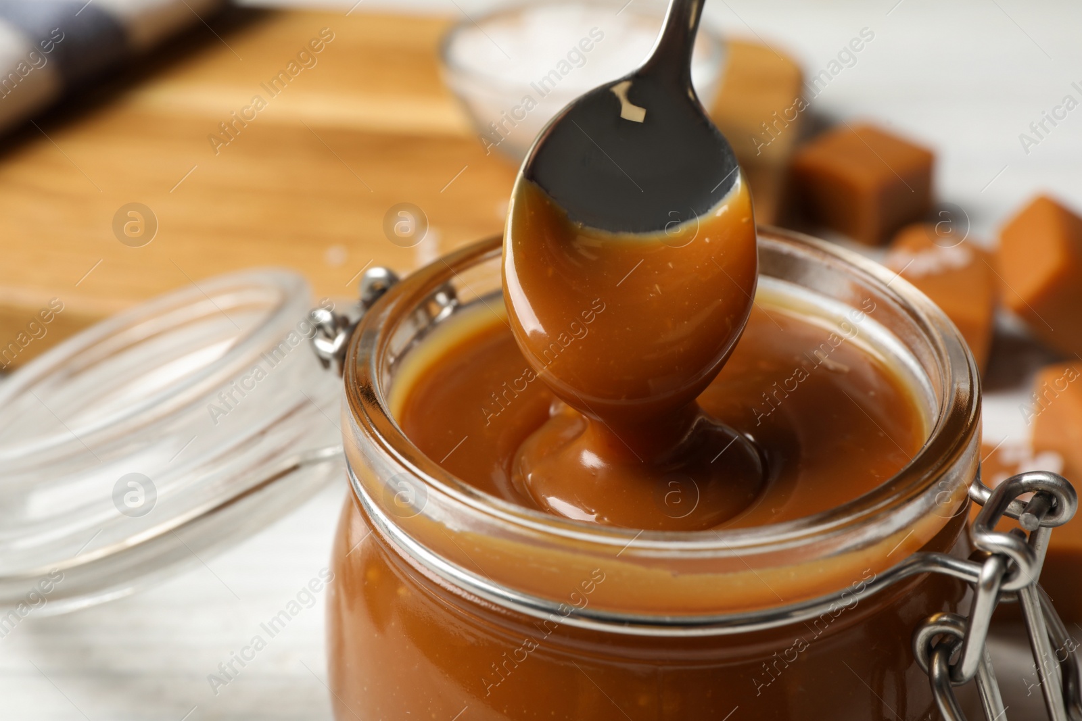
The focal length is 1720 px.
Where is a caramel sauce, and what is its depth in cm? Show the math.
Position in the image: (755, 396)
Opposite edges: (392, 401), (924, 418)
Size in the image = sqrt((924 - 392)^2 + (418 - 401)^2) = 532 px
Real size: about 6.7 cm
Distance = focal length * real size / size in the image = 1720 * 6.7 / 532 = 21.7 cm
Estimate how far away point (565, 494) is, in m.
0.200
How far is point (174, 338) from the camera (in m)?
0.284
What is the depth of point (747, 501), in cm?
20.0
